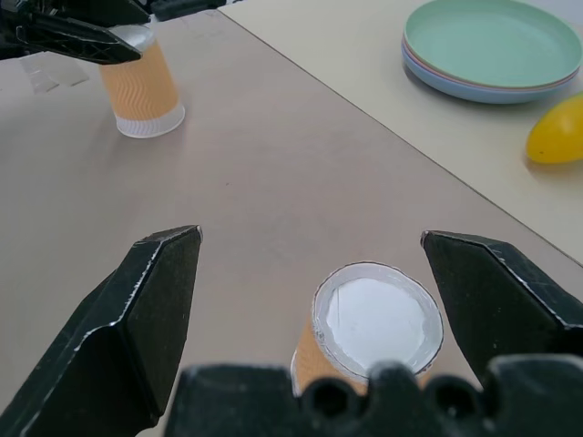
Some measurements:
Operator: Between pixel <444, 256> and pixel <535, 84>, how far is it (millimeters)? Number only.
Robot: 398
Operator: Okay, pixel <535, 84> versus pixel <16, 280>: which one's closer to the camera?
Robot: pixel <16, 280>
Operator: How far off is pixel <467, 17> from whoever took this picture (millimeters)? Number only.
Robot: 461
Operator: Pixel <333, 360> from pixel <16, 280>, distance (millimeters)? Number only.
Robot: 245
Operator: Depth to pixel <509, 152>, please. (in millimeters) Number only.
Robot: 343
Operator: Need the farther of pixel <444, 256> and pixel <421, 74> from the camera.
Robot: pixel <421, 74>
